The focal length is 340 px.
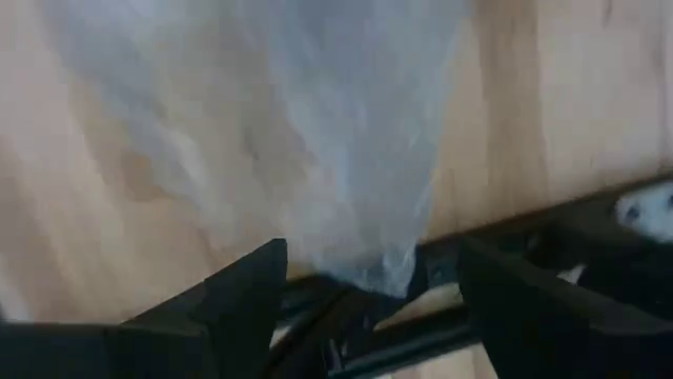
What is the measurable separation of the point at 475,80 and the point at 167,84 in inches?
6.84

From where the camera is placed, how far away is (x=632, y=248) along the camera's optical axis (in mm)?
155

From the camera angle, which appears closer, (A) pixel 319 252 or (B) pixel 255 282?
(B) pixel 255 282

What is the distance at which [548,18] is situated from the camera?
0.202m

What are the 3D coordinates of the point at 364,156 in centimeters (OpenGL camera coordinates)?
(1.6, 2.1, -20.2)

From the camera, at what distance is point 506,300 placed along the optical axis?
0.079 m

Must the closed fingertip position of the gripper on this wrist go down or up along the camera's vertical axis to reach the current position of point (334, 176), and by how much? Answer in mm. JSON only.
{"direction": "up", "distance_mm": 27}

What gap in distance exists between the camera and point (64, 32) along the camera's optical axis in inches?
6.45

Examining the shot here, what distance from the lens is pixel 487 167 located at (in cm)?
21.6

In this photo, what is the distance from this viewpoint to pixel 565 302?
0.210 feet

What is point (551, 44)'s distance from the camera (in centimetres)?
20.6

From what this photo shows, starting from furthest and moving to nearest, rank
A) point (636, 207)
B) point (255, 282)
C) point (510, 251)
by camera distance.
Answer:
point (510, 251), point (636, 207), point (255, 282)

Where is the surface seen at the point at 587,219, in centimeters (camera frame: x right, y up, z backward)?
(13.2, -1.5, -17.8)

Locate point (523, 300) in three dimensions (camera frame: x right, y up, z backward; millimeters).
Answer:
(40, -24, -73)

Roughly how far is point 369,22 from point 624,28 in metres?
0.164

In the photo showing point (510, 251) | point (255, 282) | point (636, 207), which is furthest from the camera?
point (510, 251)

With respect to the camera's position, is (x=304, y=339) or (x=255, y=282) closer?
(x=255, y=282)

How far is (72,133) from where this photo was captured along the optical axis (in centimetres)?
17.4

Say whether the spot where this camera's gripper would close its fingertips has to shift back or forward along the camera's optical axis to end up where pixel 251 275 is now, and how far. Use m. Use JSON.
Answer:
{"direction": "back", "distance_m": 0.032}

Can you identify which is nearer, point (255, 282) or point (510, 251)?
point (255, 282)

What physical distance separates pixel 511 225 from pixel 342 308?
119 millimetres

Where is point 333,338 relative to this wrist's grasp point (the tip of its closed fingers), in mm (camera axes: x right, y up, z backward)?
(-13, -64, -81)

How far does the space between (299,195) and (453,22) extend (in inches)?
5.24

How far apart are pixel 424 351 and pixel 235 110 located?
18.1cm

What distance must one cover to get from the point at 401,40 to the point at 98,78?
0.160 metres

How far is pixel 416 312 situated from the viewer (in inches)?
8.44

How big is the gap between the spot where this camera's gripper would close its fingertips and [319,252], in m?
0.105
